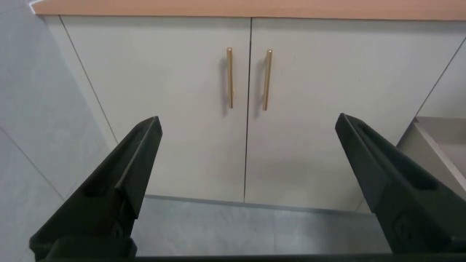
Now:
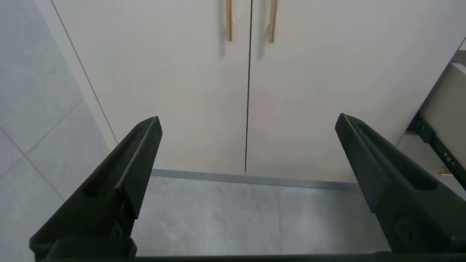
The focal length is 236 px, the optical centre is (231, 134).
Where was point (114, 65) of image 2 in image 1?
[133, 119]
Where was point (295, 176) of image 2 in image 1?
[287, 204]
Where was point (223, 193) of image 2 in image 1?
[225, 216]
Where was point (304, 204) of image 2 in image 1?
[296, 227]
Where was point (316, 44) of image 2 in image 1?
[302, 109]
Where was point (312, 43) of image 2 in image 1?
[298, 108]
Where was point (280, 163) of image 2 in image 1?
[274, 193]
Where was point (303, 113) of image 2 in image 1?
[293, 157]
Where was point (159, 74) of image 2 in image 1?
[171, 126]
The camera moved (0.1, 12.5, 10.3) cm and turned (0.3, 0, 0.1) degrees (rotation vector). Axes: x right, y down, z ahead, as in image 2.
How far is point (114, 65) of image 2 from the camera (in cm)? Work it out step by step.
Match in image 1: (133, 119)
Lens distortion: small
Without the rotation = (133, 119) rotated by (-0.3, 0, -0.1) degrees = (133, 120)
Parallax in y = 120 - 65 = 55 px
Pixels from centre = 120 - 134 = -14 px
Depth = (focal length · move down - pixels from centre · move ahead) / parallax = (236 · 12.5 - (-14) · 10.3) / 55 = (2950 - (-144.2)) / 55 = 3094.2 / 55 = 56.3 cm
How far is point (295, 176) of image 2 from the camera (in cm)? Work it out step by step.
Match in image 1: (287, 204)
Lens distortion: small
Without the rotation = (287, 204) rotated by (-0.3, 0, -0.1) degrees = (287, 205)
Parallax in y = 205 - 176 = 29 px
Pixels from centre = 205 - 134 = 71 px
Depth = (focal length · move down - pixels from centre · move ahead) / parallax = (236 · 12.5 - 71 · 10.3) / 29 = (2950 - 731.3) / 29 = 2218.7 / 29 = 76.5 cm
